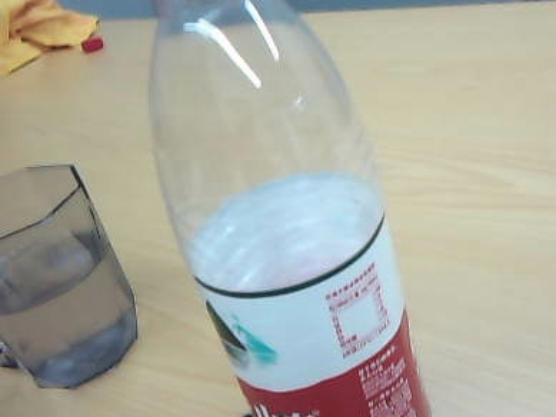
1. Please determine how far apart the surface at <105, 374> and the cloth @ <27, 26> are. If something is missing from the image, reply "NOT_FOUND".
About 84.5cm apart.
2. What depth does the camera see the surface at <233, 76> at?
I'd estimate 16.2cm.
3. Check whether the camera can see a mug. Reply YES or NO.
YES
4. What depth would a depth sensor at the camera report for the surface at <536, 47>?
The surface at <536, 47> sits about 59.6cm away.
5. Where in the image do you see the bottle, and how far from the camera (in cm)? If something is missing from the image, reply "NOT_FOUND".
<293, 282>, 17.5cm
